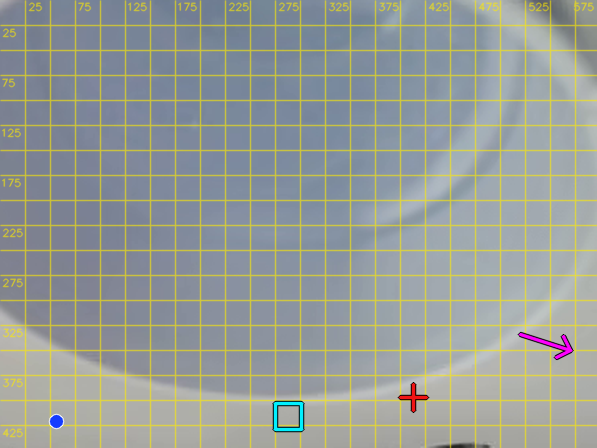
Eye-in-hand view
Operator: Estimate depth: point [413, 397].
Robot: about 0.486 m
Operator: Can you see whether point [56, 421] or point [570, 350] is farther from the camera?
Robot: point [56, 421]
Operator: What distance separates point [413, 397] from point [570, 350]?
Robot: about 0.102 m
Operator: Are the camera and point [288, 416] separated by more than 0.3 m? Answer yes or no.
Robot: yes
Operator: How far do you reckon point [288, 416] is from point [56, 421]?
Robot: about 0.165 m
